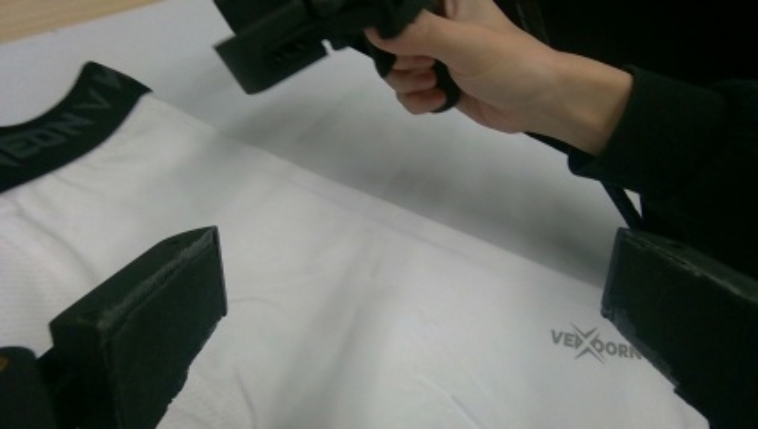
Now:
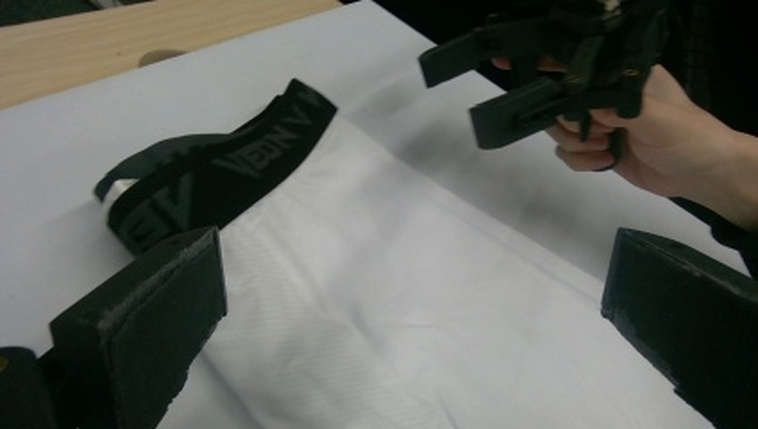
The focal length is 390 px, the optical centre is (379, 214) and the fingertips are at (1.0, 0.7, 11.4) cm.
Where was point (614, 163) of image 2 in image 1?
[450, 102]
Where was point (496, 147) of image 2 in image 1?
[261, 89]
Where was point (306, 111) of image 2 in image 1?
[105, 95]
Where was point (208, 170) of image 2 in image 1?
out of view
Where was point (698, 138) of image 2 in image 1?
[510, 61]
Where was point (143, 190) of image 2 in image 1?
out of view
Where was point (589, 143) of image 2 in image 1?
[415, 82]
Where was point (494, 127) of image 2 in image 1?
[248, 66]
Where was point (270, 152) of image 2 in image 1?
[47, 140]
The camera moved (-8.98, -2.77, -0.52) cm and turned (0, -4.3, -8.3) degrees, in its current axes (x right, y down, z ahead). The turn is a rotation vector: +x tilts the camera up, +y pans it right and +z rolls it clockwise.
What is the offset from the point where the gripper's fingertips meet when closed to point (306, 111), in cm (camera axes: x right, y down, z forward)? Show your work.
Match in image 1: (105, 95)
Lens distortion: small
With the camera's turn undone = (105, 95) rotated by (0, 4.3, 8.3) degrees = (165, 66)
Parallax in x = 165 - 306 = -141 px
Pixels from centre = 165 - 379 = -214 px
Depth = (focal length * move right - pixels from centre * move ahead) / parallax = (390 * (-8.98) - (-214) * (-0.52)) / (-141) = (-3502.2 - 111.28) / (-141) = -3613.48 / (-141) = 25.6 cm
Right of the camera = (x - centre x) * depth / focal length = (306 - 379) * 25.6 / 390 = -4.8 cm
Down from the camera = (y - centre y) * depth / focal length = (111 - 214) * 25.6 / 390 = -6.8 cm
Offset = (right, down, depth) - fingertips = (-4.8, -6.8, 25.6) - (1.0, 0.7, 11.4) = (-5.8, -7.5, 14.2) cm
Between the fingers? no
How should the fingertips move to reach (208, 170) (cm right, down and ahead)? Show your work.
Match in image 1: out of view, so can't triangulate
Depth by eye ≈ 17.6 cm
Right of the camera = (x - centre x) * depth / focal length = (208 - 379) * 17.6 / 390 = -7.7 cm
Down from the camera = (y - centre y) * depth / focal length = (170 - 214) * 17.6 / 390 = -2.0 cm
Offset = (right, down, depth) - fingertips = (-7.7, -2.0, 17.6) - (1.0, 0.7, 11.4) = (-8.7, -2.7, 6.2) cm
Between the fingers? no
